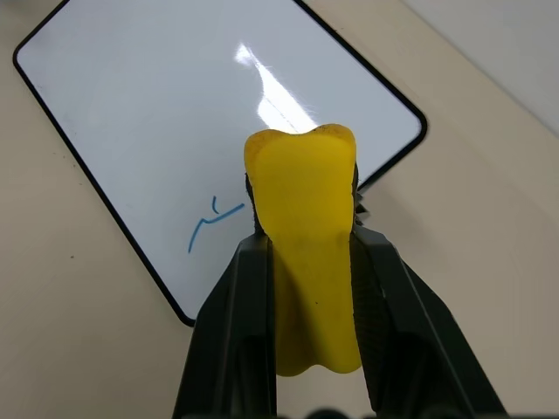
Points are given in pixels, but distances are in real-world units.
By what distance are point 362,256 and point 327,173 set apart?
0.025m

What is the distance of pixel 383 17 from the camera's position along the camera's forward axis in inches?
11.16

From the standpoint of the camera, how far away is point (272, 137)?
0.097m

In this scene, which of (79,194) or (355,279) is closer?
(355,279)

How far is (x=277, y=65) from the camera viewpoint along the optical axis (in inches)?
9.14

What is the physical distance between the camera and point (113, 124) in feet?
0.850

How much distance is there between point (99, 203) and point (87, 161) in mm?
34

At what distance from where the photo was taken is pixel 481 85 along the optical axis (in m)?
0.265

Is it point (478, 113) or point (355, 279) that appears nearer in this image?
point (355, 279)

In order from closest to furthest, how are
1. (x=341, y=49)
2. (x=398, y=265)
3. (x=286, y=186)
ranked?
1. (x=398, y=265)
2. (x=286, y=186)
3. (x=341, y=49)

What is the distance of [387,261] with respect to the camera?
0.075 m

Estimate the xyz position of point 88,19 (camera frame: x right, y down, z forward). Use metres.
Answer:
(-0.148, -0.151, 0.271)

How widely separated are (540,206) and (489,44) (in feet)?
0.423

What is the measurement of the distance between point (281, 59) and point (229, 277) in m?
0.194

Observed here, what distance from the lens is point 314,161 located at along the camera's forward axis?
94 mm

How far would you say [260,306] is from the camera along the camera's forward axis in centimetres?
6.5

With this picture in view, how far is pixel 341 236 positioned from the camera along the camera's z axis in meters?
0.092

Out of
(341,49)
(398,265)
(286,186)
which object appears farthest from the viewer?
(341,49)

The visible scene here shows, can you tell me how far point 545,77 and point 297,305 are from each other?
28.6 centimetres

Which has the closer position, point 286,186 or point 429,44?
point 286,186

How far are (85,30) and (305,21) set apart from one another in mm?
178

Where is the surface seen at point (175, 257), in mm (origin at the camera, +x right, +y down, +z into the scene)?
(-69, 34, 239)

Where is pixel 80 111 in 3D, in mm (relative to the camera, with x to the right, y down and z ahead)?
(-151, -76, 266)
